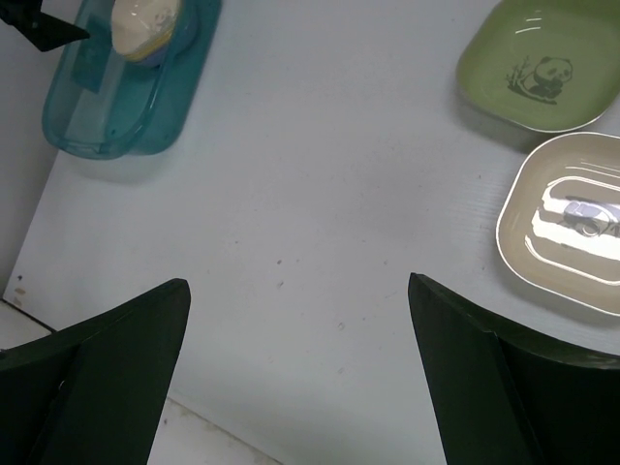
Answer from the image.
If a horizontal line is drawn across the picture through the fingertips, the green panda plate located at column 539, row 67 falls above it.
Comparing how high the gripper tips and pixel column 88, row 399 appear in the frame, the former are higher.
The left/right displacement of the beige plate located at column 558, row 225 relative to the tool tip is 23.1 cm to the right.
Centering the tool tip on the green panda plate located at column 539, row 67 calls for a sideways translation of 23.6 cm to the right.
